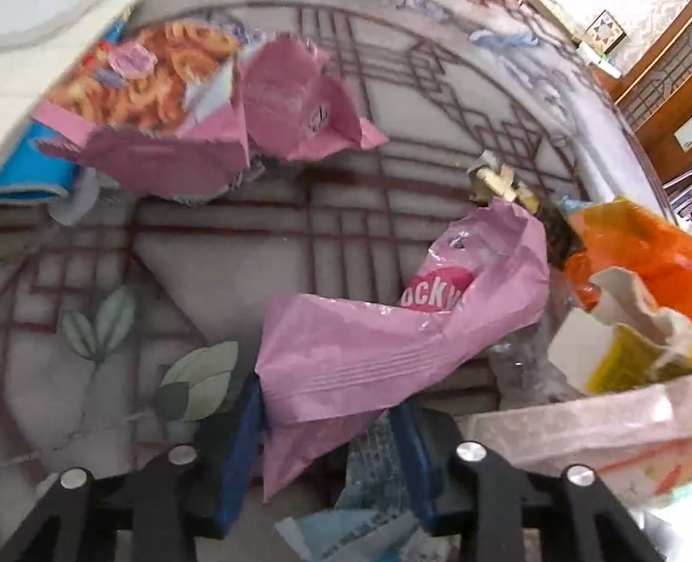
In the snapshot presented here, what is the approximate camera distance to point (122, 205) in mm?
158

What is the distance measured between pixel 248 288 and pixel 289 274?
20mm

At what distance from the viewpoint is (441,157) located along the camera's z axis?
0.750 feet

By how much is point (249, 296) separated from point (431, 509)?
0.12m

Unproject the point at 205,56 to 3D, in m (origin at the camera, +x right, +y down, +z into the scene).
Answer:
(-0.057, -0.094, 0.129)

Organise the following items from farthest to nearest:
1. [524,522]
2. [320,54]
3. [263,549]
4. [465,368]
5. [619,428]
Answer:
[465,368] > [320,54] > [263,549] > [619,428] > [524,522]

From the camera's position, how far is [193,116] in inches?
3.88

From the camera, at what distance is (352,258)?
18.1cm

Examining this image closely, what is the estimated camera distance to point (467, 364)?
0.17 meters

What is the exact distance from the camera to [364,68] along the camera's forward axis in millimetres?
249

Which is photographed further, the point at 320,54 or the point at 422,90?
the point at 422,90

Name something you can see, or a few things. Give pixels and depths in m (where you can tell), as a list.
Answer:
- printed snack bag (160, 81): 0.116 m
- pale blue wrapper (368, 553)
- orange bag (650, 265): 0.121 m
- patterned rug (393, 105): 0.238 m
- crumpled pink snack bag (393, 332): 0.105 m

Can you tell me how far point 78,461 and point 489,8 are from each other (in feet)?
2.12

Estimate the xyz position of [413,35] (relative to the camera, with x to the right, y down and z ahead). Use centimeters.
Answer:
(6.6, -23.0, 29.6)

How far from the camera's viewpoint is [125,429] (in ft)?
0.40

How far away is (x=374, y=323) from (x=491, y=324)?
0.112 ft

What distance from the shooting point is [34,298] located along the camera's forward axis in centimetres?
12.8

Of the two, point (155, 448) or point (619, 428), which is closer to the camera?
point (619, 428)
